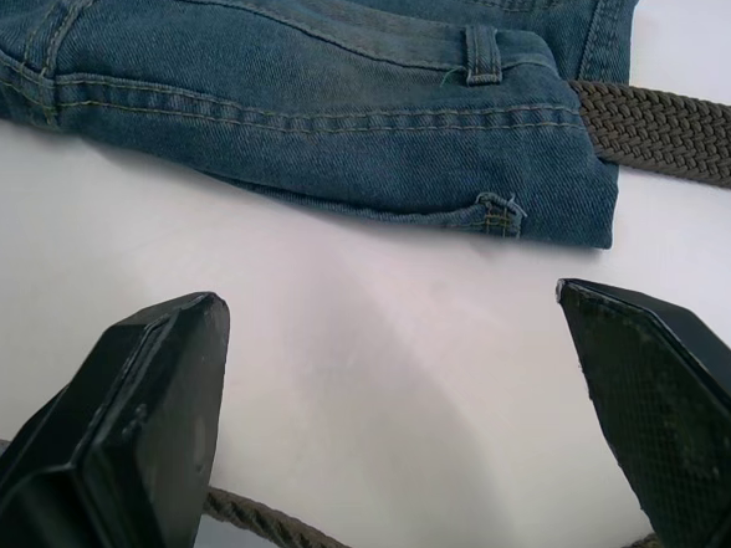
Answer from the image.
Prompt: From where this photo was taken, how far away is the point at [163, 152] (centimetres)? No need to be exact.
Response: 17 cm.

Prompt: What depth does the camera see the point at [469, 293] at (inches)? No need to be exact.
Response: 6 in.

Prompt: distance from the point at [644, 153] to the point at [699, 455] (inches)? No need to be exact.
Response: 6 in.

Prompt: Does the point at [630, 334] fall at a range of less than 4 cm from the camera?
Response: No.

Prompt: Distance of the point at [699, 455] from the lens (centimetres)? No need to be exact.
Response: 6 cm.

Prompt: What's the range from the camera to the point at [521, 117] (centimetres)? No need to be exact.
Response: 16 cm.

